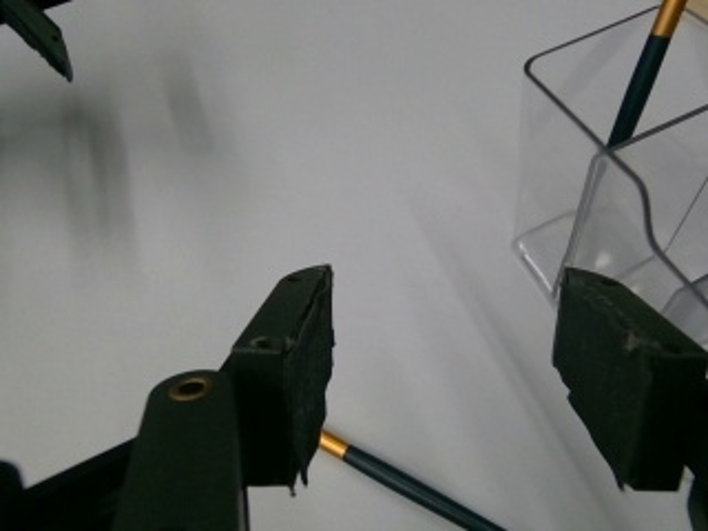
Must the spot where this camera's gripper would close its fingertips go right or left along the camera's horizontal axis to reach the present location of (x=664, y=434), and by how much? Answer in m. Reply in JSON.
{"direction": "right", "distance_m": 0.027}

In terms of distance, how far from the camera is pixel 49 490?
0.203ft

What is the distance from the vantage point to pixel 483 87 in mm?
303

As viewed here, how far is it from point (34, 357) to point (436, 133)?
0.835 feet

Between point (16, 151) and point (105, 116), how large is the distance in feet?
0.221

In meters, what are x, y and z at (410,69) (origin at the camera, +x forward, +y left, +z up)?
(0.329, -0.040, 0.135)

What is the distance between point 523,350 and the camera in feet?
0.671

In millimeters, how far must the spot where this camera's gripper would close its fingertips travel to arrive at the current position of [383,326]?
119

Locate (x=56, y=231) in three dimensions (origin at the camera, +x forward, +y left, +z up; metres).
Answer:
(0.319, 0.186, 0.022)

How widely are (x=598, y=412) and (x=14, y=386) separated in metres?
0.283

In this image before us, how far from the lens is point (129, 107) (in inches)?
14.81

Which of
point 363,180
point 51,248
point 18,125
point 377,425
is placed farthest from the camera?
point 18,125

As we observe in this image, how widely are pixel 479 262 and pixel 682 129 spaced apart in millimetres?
112

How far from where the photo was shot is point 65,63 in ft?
0.865

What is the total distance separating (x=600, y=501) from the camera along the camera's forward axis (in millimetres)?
168

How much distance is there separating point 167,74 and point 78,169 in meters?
0.103

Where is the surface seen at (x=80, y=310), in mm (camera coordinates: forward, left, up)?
(278, 149, -25)

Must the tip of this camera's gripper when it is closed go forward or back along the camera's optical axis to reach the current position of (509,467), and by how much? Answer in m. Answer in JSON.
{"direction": "forward", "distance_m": 0.070}

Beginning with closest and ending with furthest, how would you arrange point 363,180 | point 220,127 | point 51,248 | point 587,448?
point 587,448
point 363,180
point 51,248
point 220,127

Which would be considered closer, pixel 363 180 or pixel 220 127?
pixel 363 180

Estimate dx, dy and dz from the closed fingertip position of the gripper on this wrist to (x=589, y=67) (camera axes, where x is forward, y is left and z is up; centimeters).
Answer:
(4.9, -6.3, 7.6)

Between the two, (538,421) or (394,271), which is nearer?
(538,421)

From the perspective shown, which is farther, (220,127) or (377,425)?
(220,127)

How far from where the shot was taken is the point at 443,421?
0.647 ft

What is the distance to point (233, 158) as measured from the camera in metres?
0.319

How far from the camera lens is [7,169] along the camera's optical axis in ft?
1.198

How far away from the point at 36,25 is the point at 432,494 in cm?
29.0
